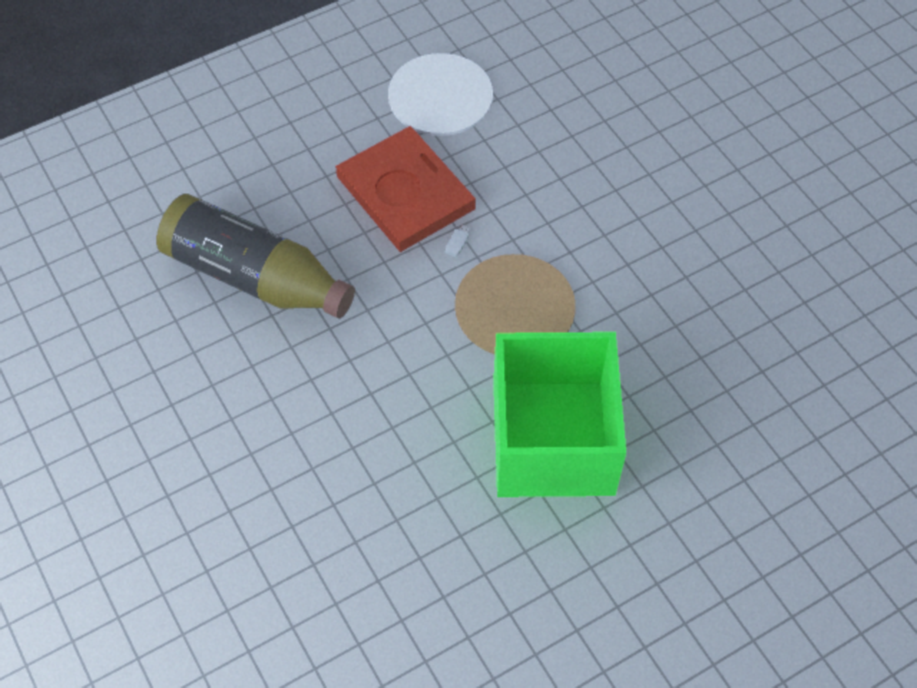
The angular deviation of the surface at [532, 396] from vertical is 90°.
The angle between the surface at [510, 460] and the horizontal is 89°.
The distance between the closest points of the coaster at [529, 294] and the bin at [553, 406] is 2.2 cm.
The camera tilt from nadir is 31°.
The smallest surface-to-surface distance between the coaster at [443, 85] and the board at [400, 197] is 0.8 cm.
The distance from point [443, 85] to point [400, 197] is 14.4 cm.
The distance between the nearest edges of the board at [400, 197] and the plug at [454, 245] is 0.8 cm.
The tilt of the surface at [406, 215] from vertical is 90°.
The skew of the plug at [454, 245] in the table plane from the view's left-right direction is 66°.
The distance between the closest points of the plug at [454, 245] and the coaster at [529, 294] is 2.0 cm.
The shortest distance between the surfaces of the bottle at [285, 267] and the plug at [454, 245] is 9.6 cm.
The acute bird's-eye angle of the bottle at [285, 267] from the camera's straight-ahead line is 62°.
